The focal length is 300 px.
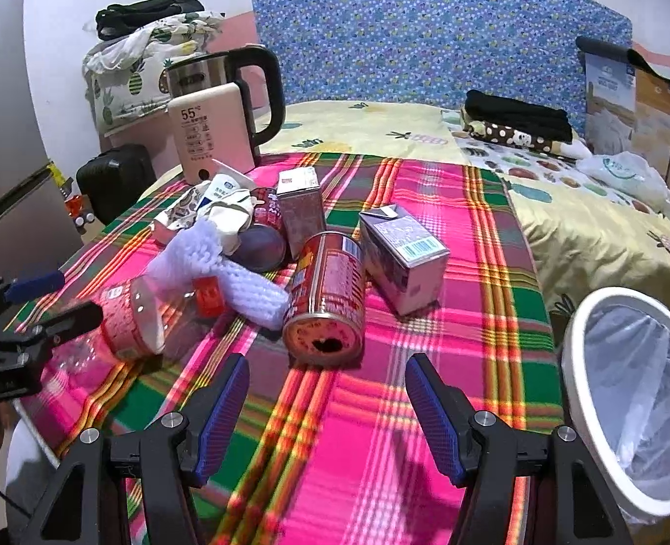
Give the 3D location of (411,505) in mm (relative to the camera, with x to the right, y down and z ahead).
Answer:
(41, 118, 116)

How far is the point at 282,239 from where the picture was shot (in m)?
0.257

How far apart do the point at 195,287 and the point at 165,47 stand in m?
1.069

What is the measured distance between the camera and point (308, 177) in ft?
0.829

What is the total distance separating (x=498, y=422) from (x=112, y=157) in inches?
46.51

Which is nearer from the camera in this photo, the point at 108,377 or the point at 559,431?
the point at 559,431

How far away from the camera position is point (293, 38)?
45.17 inches

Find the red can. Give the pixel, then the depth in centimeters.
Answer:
(326,297), 17.0 centimeters

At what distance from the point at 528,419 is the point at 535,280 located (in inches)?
5.80

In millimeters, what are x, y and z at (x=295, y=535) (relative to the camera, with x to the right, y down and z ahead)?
(-18, 129, 105)

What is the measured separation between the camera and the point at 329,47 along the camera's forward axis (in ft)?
3.762

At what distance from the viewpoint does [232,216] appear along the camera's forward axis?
0.743 ft

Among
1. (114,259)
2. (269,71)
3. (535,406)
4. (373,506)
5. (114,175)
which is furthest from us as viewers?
(114,175)

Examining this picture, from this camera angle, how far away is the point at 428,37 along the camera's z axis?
0.994 m

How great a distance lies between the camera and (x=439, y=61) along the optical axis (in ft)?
3.462

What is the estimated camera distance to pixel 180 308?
212 millimetres

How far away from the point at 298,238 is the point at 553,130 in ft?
3.545

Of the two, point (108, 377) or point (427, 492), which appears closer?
point (427, 492)
